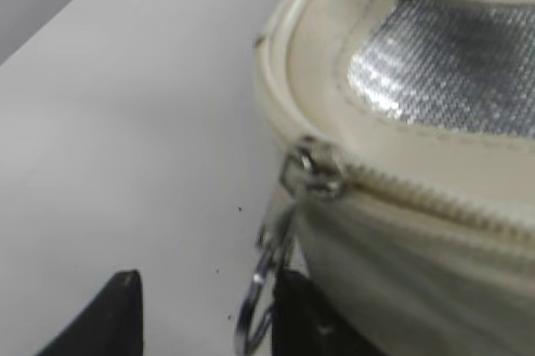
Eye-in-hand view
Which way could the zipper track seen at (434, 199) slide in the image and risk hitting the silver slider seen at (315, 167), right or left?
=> Left.
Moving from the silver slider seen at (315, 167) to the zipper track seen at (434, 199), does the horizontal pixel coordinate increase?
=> Yes.
